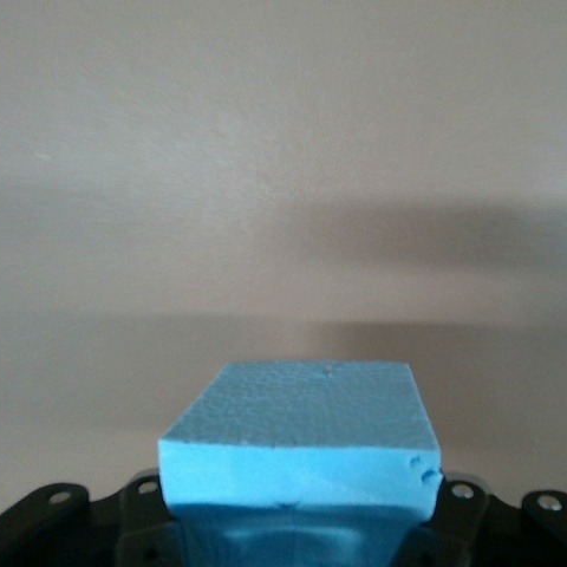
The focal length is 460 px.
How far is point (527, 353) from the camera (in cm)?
22.9
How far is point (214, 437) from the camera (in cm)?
10.3
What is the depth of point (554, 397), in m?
0.23
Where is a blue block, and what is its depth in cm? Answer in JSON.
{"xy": [298, 463], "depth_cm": 10.0}
